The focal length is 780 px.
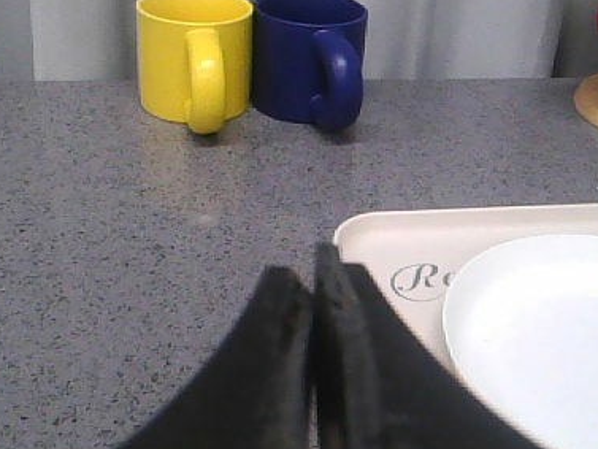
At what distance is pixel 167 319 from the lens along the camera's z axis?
1.299 ft

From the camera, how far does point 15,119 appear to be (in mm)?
578

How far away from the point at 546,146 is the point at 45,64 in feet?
1.335

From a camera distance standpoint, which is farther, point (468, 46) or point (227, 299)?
point (468, 46)

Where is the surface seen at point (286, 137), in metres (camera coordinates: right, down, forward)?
(-0.010, -0.065, 0.578)

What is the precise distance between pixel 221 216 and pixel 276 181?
0.058 meters

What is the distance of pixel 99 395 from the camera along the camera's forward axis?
352mm

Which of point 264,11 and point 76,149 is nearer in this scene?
point 76,149

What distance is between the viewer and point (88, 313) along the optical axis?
397 millimetres

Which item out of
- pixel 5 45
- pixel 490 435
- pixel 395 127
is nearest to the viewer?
pixel 490 435

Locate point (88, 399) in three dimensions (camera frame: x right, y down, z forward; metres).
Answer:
(-0.091, 0.075, 0.350)

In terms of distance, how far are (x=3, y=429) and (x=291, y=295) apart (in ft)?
0.875

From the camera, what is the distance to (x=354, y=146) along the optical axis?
56.9 cm

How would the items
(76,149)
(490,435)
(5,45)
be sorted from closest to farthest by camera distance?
1. (490,435)
2. (76,149)
3. (5,45)

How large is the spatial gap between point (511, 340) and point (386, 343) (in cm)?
31.9

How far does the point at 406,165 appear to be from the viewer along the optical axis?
0.550 metres

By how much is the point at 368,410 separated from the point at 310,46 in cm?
49.9

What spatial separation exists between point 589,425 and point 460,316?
7.7 cm

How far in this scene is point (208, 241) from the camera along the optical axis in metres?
0.455

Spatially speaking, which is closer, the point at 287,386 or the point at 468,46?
the point at 287,386

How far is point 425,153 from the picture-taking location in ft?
1.864

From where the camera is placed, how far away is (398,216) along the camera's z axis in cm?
47.0

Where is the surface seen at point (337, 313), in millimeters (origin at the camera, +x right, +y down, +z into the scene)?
(5, 11, 103)
